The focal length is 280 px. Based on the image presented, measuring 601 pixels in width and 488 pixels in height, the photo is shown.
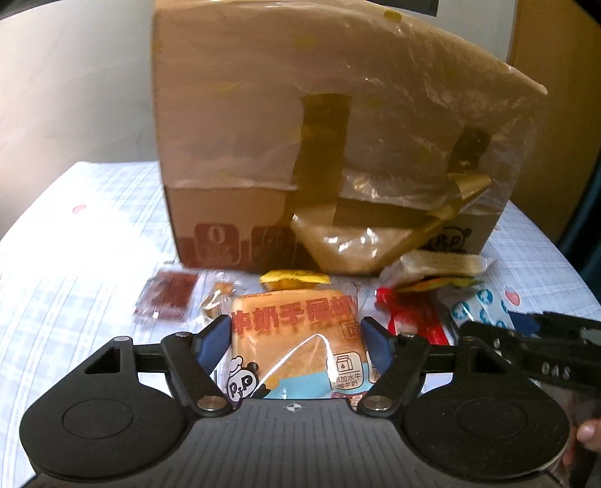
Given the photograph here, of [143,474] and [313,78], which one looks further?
[313,78]

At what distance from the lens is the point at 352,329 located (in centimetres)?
14.0

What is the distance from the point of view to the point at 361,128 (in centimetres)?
16.6

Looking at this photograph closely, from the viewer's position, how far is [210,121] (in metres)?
0.161

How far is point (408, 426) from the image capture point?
0.051 m

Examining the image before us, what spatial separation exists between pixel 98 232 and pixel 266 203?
0.225m

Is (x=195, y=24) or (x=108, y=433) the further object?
(x=195, y=24)

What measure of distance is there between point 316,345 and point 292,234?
4.38 inches

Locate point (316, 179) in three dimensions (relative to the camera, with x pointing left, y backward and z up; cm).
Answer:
(-1.5, -19.0, 5.3)

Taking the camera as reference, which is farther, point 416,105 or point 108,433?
point 416,105

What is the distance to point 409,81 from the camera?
142 mm

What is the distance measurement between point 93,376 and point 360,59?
0.195 metres

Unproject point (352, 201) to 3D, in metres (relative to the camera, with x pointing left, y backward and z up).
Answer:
(-0.041, -0.196, 0.039)

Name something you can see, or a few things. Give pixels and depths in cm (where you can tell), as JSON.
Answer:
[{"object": "small clear packet", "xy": [218, 305]}, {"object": "dark red jerky packet", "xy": [169, 297], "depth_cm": 22.3}, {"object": "taped cardboard box", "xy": [320, 151], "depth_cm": 17.7}, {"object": "yellow packet", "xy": [293, 278]}, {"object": "orange bread packet", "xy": [297, 342], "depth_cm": 13.6}]

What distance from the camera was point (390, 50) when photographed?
12.9 cm

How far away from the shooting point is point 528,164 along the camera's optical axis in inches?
19.65

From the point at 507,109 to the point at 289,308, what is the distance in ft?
0.704

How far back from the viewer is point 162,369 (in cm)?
8.7
